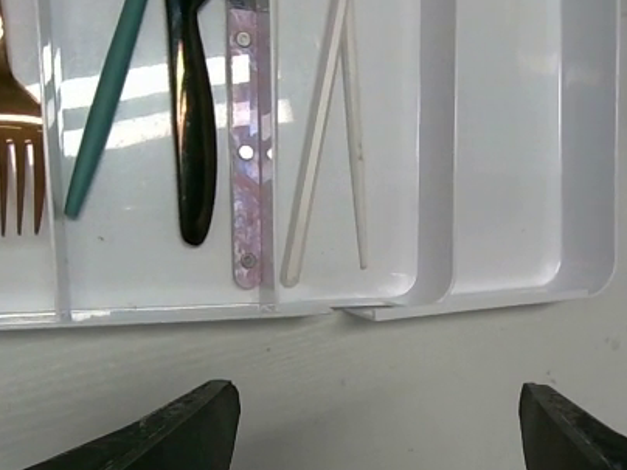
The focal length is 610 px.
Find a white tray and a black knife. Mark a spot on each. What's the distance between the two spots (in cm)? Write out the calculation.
White tray: at (497, 98), depth: about 31.7 cm
Black knife: at (194, 98), depth: about 25.1 cm
Difference in the image plane: about 13.8 cm
Depth difference = 31.7 - 25.1 = 6.6 cm
Straight-line distance = sqrt(difference in the image plane^2 + depth difference^2) = sqrt(13.8^2 + 6.6^2) = 15.3 cm
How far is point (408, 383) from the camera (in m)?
0.32
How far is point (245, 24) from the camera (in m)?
0.25
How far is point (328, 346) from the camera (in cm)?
29.9
